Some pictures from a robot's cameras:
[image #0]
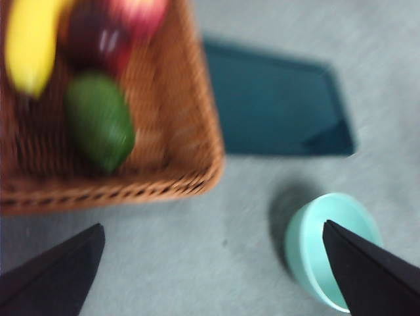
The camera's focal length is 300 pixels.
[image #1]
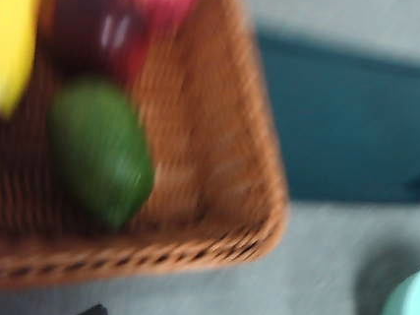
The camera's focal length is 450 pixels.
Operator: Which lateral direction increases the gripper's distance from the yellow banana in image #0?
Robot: right
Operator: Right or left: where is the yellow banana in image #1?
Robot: left
